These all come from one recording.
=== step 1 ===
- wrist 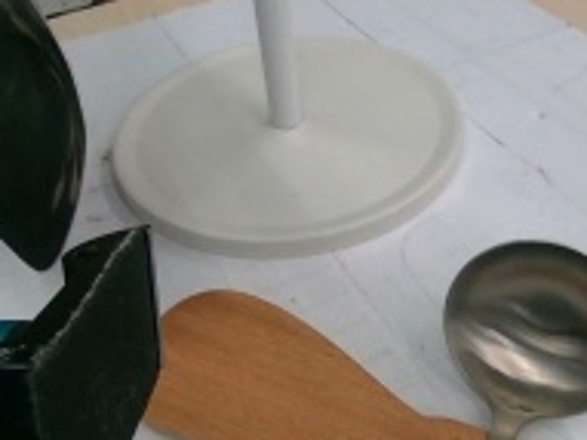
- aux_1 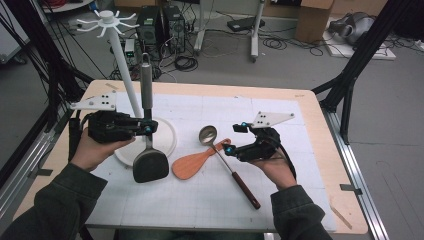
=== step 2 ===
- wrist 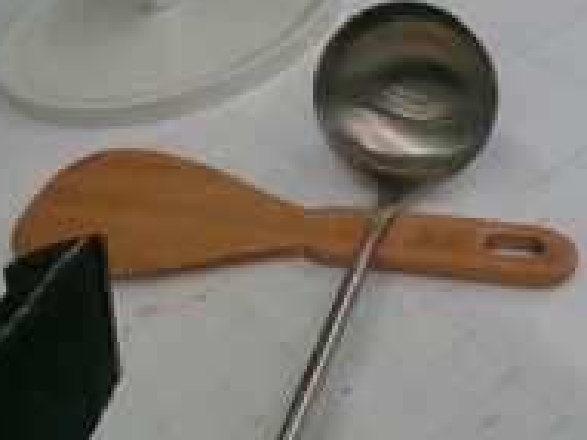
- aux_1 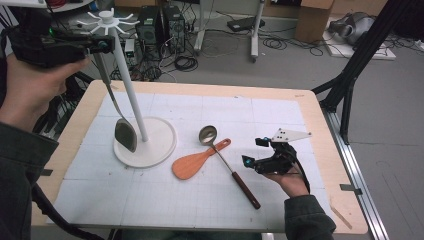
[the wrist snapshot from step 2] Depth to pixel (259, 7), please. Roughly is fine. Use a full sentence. The distance between the camera and pixel (259, 7) comes out to 38 centimetres.
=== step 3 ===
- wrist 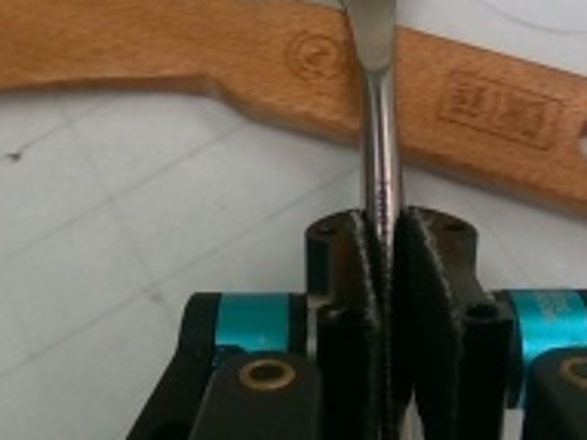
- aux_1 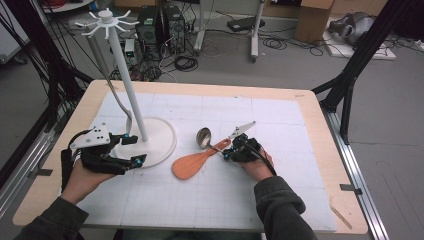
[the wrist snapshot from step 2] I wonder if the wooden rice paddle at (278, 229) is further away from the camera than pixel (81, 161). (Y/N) N
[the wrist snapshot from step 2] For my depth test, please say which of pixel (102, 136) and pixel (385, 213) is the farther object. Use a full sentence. In terms of distance to the camera, between pixel (102, 136) and pixel (385, 213) the larger belongs to pixel (102, 136).
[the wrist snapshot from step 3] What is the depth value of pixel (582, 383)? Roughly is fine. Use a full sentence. The picture puts pixel (582, 383) at a depth of 6 centimetres.
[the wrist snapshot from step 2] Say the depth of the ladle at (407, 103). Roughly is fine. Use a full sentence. The camera sees the ladle at (407, 103) at a depth of 25 centimetres.
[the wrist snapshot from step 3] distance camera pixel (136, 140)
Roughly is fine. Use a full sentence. The camera sees pixel (136, 140) at a depth of 13 centimetres.
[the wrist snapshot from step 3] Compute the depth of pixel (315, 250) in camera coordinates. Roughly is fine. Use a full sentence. The camera is separated from pixel (315, 250) by 9 centimetres.
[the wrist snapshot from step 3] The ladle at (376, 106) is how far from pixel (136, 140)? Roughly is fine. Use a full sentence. Going straight from pixel (136, 140) to the ladle at (376, 106) covers 5 centimetres.
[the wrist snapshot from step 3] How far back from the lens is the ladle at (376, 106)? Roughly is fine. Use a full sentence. The distance between the lens and the ladle at (376, 106) is 11 centimetres.
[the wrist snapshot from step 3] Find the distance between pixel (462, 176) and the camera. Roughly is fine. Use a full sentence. Along the camera's viewing axis, pixel (462, 176) is 12 centimetres out.
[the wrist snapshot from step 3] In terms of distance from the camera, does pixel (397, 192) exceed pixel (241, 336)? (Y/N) Y
